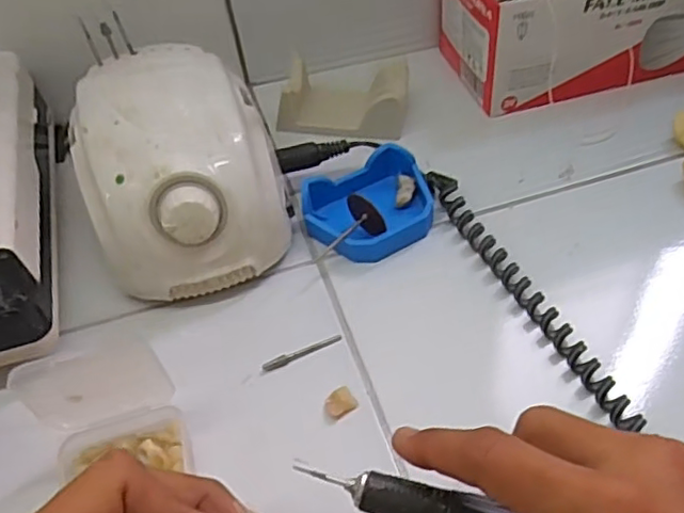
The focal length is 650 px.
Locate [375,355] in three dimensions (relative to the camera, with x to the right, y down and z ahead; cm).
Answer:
(1.9, 5.4, 35.4)

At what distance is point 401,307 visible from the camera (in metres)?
0.371

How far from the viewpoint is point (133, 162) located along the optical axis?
357 millimetres

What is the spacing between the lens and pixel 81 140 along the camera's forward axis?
14.65 inches

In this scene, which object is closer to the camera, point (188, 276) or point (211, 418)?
point (211, 418)

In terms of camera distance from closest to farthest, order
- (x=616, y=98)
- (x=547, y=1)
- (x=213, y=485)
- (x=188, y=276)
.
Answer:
(x=213, y=485)
(x=188, y=276)
(x=547, y=1)
(x=616, y=98)

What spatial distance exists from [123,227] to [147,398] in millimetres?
92

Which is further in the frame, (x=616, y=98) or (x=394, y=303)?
(x=616, y=98)

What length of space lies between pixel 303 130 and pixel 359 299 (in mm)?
161

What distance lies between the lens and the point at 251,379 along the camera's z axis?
345mm

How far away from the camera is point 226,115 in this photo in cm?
37.5

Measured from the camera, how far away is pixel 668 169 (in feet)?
1.345

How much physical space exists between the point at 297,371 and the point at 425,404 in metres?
0.069

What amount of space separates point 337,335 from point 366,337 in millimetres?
16

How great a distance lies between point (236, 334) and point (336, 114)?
0.646ft

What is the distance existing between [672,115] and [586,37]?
0.272 feet

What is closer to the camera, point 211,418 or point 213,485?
point 213,485

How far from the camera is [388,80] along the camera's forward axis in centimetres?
47.4

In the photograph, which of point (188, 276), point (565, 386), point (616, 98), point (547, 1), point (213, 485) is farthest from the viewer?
point (616, 98)

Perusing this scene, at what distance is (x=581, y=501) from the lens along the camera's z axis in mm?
188

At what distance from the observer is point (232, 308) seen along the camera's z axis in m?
0.375

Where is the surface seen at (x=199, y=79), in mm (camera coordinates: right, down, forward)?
(-79, -100, 389)

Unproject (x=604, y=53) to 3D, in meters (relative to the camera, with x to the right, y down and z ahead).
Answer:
(0.188, -0.145, 0.453)
